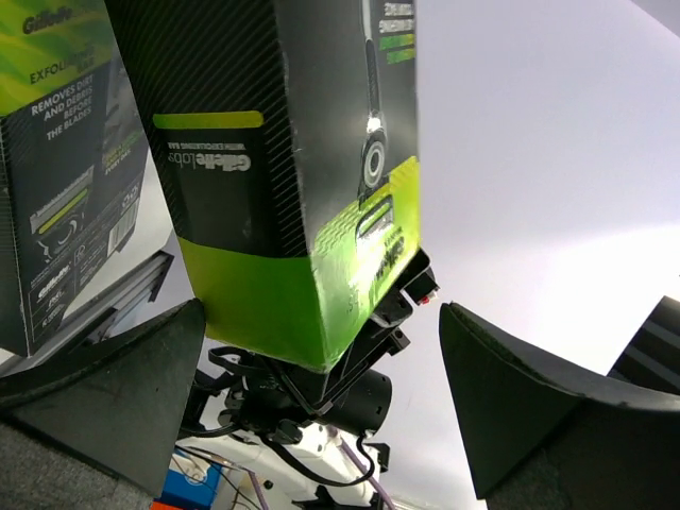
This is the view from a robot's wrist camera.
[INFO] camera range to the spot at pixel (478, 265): 31.4 in.
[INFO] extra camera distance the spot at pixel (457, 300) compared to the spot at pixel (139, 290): 7.3 in.
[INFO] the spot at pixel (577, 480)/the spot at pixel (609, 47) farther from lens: The spot at pixel (609, 47).
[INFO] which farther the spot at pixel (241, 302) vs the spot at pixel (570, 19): The spot at pixel (570, 19).
